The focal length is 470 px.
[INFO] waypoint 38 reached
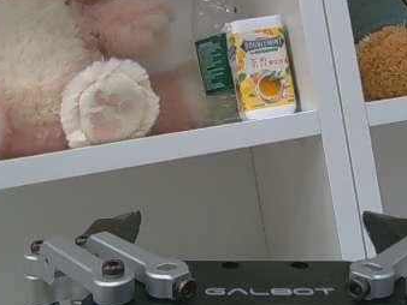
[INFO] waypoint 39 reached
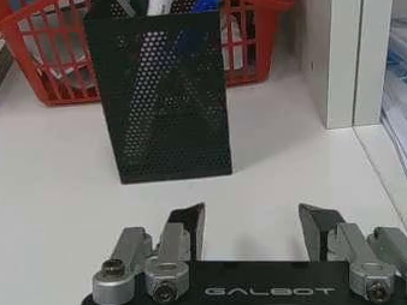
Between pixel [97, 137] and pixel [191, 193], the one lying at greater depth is pixel [97, 137].
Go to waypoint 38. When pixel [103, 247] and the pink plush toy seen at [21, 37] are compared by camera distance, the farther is the pink plush toy seen at [21, 37].
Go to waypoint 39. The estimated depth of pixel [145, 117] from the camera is 27.5 centimetres.
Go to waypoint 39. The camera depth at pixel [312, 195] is 27.8 centimetres.
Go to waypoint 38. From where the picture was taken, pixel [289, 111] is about 36.5 centimetres away.
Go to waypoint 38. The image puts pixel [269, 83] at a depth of 36.4 centimetres.
